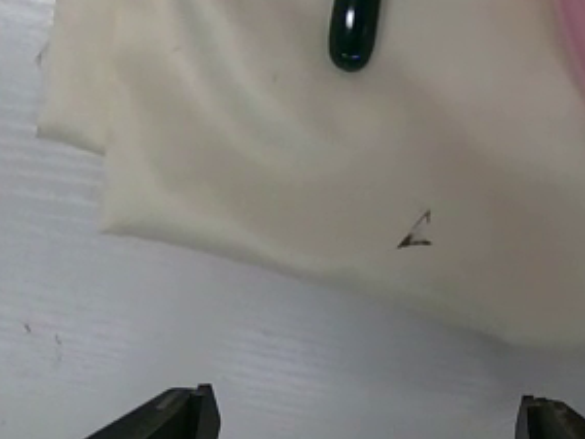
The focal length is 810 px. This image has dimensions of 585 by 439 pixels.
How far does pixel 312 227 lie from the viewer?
275 millimetres

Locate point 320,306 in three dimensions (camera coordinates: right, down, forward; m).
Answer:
(0.011, 0.033, 0.305)

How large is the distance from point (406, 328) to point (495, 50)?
10.6 centimetres

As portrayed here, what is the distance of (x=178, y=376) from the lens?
315 millimetres

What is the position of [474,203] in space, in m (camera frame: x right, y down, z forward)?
(0.064, -0.006, 0.283)

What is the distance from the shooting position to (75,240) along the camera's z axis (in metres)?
0.304

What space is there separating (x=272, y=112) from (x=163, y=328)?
0.092 metres

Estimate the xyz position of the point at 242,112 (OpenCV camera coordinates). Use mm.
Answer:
(-16, -35, 281)

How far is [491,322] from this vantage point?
0.267 meters

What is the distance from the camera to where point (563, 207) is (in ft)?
0.926

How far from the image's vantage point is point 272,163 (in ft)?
0.932

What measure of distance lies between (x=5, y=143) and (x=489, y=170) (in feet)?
0.550

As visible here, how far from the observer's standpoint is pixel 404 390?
1.021 feet

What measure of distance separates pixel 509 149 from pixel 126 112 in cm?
13.0

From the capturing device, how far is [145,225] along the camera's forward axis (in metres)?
0.289

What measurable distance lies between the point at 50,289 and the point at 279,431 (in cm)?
10.1

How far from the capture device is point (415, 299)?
0.269 meters
